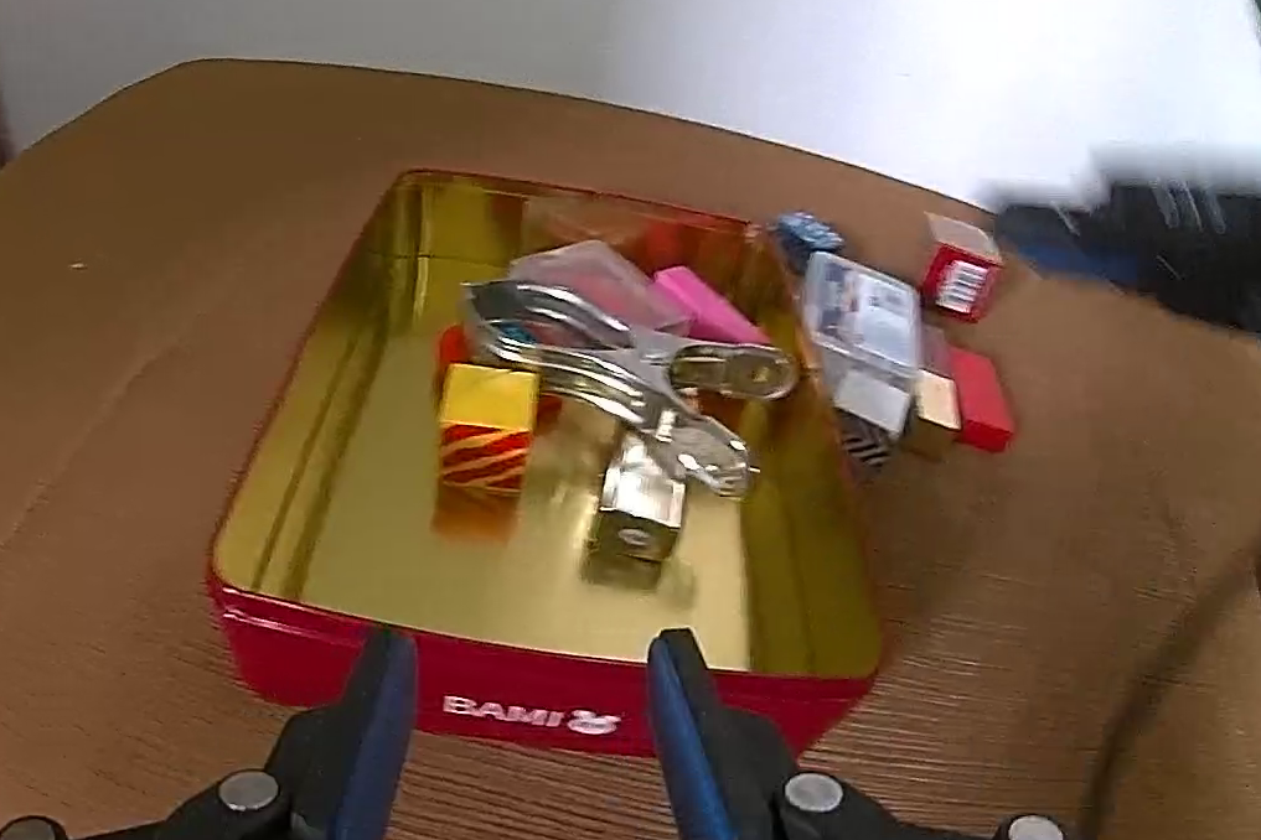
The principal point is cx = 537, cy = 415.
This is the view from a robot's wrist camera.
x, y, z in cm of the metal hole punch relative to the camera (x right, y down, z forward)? [3.2, -2.2, 28.0]
